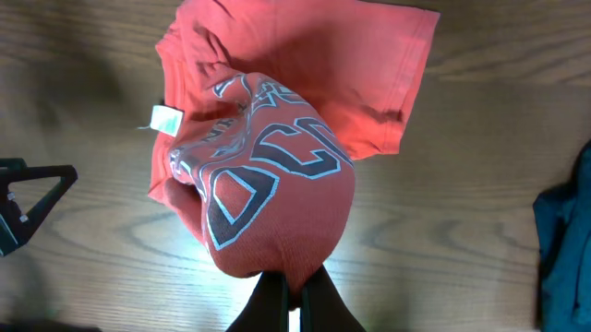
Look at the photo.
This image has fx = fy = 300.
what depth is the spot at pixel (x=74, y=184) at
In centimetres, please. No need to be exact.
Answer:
40 cm
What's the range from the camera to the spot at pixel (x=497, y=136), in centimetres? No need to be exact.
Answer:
38 cm
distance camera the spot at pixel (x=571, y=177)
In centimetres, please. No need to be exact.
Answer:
38 cm
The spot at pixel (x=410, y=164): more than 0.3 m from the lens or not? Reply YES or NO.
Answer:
YES
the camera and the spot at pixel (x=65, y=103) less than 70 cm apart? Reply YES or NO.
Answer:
YES
